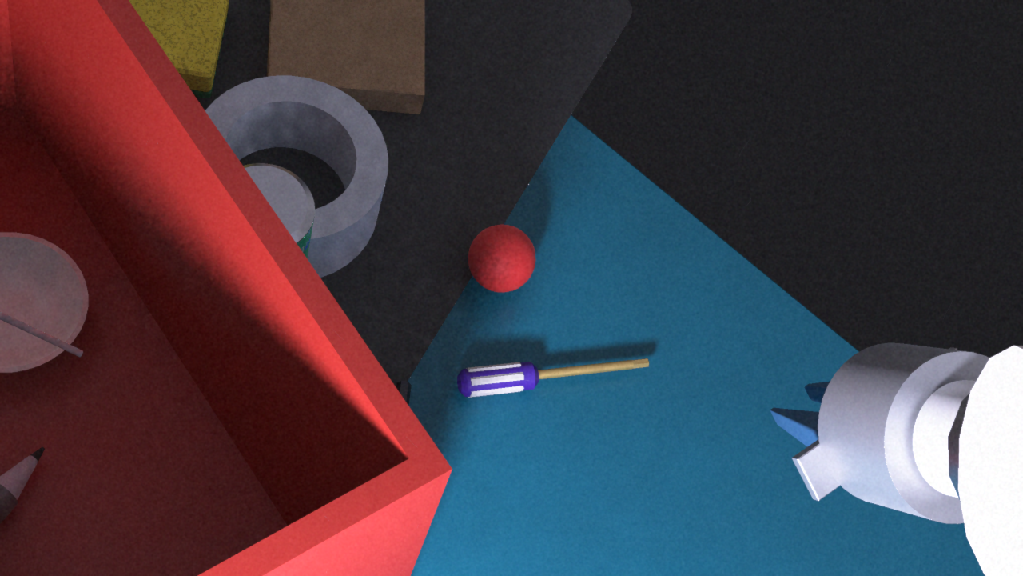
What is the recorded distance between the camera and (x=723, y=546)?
0.997 meters

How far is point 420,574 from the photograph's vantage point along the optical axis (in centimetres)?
95.5

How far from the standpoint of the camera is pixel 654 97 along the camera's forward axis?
209.0 centimetres

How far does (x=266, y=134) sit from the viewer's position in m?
1.056

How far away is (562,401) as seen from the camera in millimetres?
1023

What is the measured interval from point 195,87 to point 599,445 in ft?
1.067

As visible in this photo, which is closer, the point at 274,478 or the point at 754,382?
the point at 274,478

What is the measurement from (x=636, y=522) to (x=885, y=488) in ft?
0.799

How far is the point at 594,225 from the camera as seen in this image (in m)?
1.088

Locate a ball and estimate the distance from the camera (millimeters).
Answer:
(502,258), 1019 millimeters

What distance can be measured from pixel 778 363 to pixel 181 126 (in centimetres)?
42.0

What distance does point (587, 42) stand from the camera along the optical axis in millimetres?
1156

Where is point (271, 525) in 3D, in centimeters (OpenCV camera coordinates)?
(-12.9, 12.7, 94.9)

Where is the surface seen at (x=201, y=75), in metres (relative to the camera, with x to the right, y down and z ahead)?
(-0.186, -0.127, 1.059)

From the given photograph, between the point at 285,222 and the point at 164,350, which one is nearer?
the point at 285,222

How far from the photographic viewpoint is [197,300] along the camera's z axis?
2.974 ft

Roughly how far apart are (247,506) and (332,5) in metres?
0.333

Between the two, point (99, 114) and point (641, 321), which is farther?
point (641, 321)
